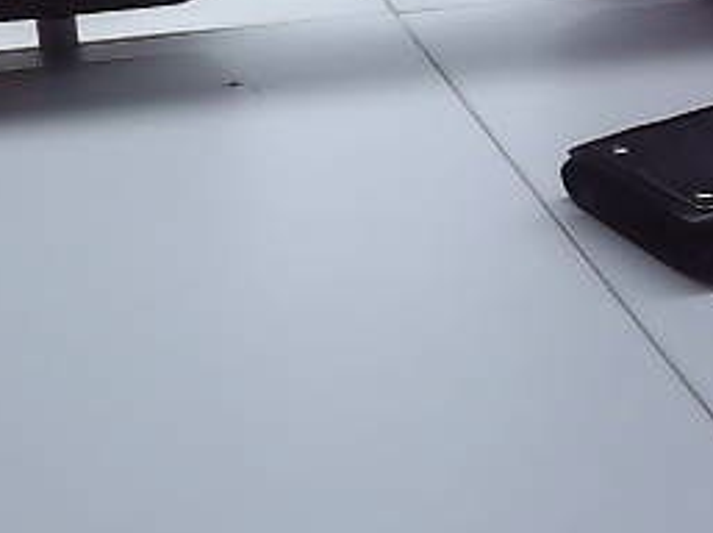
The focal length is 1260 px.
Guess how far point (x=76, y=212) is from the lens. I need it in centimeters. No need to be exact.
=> roughly 55 cm
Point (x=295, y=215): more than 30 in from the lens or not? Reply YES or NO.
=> NO
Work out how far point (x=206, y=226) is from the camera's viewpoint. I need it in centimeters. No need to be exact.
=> roughly 53 cm
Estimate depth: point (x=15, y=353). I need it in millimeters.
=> roughly 446 mm
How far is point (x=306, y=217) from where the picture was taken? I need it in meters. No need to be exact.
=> roughly 0.54 m
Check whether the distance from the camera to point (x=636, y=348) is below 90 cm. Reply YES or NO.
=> YES
